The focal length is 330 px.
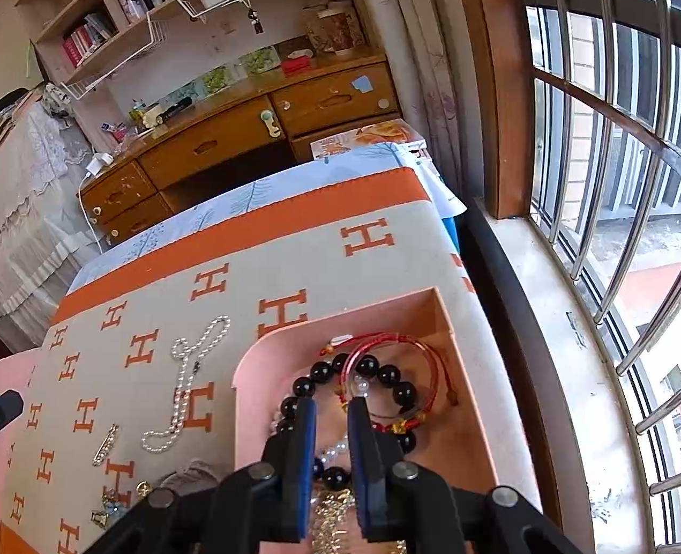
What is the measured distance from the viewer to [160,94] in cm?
118.6

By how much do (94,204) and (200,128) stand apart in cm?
54.6

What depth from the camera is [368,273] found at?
0.281 metres

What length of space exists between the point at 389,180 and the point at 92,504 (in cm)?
47.4

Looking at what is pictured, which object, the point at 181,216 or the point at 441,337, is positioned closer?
the point at 441,337

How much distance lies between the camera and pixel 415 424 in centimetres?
16.3

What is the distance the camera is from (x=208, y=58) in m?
1.119

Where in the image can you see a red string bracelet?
(415,349)

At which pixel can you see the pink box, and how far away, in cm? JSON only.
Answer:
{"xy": [438, 308], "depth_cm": 18.9}

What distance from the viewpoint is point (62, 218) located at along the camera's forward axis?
966mm

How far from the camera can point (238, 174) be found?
1060mm

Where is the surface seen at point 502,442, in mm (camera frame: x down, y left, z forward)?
(94, -97, 157)

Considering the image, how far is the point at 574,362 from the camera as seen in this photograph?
49.0 centimetres

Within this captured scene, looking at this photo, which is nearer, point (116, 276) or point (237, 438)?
point (237, 438)

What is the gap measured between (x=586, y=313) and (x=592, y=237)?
157 millimetres

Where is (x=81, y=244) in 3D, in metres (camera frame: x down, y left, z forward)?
(-0.179, 1.067, 1.048)

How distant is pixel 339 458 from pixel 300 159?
36.86 inches

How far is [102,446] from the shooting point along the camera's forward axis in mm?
228

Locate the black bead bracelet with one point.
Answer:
[386,376]

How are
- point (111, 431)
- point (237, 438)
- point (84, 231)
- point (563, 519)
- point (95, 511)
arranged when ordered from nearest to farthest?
point (237, 438) < point (95, 511) < point (111, 431) < point (563, 519) < point (84, 231)
